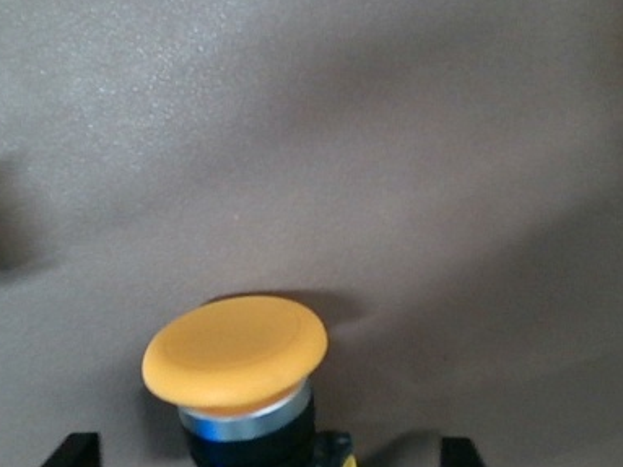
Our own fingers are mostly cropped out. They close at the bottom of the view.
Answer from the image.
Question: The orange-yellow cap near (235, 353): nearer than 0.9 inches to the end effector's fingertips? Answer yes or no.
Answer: No

